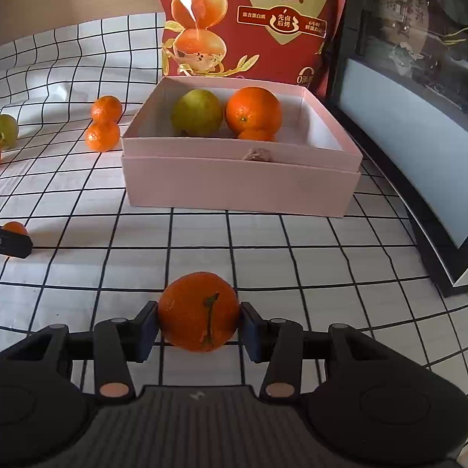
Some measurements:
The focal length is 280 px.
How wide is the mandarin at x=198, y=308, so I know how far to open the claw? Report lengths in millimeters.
Approx. 36mm.
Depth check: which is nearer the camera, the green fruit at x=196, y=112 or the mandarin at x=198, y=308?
The mandarin.
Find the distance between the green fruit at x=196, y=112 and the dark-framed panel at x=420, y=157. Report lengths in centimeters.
Approx. 24.4cm.
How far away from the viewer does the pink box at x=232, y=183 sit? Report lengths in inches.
Approx. 8.7in.
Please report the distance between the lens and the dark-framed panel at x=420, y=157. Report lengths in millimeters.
Approx. 197mm.
